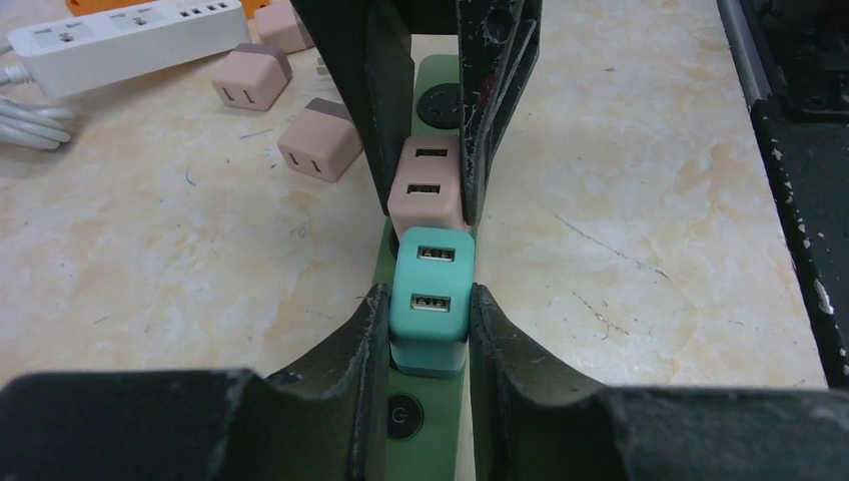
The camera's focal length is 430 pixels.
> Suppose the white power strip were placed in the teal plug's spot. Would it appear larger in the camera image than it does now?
yes
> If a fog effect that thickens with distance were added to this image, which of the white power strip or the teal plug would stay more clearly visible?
the teal plug
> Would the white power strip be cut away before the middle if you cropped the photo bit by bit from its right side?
no
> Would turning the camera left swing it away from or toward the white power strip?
toward
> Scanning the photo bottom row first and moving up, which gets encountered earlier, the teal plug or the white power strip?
the teal plug
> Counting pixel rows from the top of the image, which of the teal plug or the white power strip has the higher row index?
the teal plug
